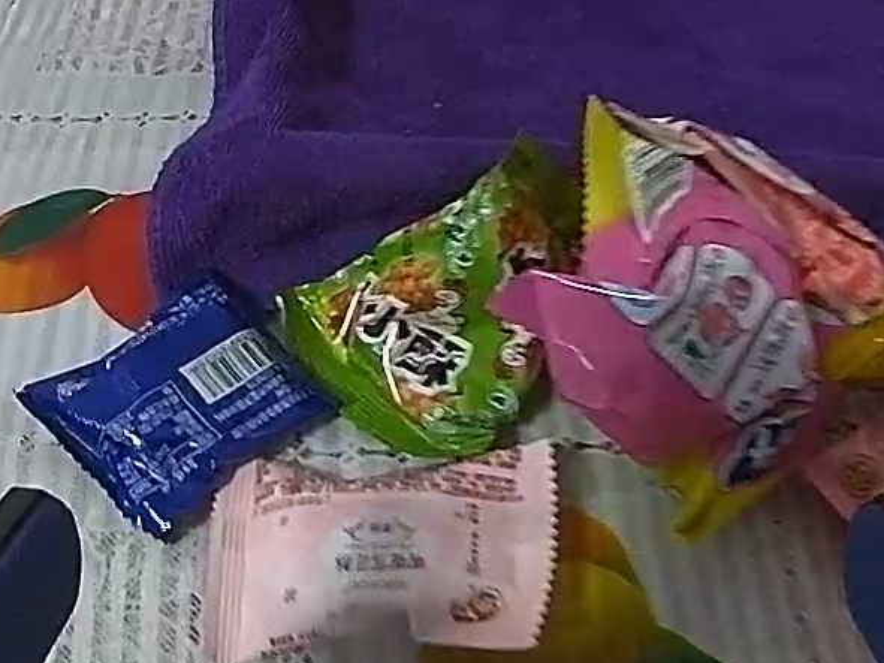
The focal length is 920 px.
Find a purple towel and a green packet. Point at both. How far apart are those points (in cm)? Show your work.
Purple towel: at (627, 6), depth ≈ 35.6 cm
Green packet: at (434, 335), depth ≈ 22.1 cm
Offset across the image ≈ 13.7 cm
Depth offset = 35.6 − 22.1 = 13.5 cm
Straight-line distance = √(offset across the image² + depth offset²) = √(13.7² + 13.5²) = 19.2 cm
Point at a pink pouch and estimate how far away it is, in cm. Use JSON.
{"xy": [687, 335], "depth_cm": 17.2}
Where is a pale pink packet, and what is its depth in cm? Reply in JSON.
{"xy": [382, 552], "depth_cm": 18.4}
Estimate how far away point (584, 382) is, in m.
0.18
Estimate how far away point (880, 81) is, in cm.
34.7
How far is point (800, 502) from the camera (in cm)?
22.3
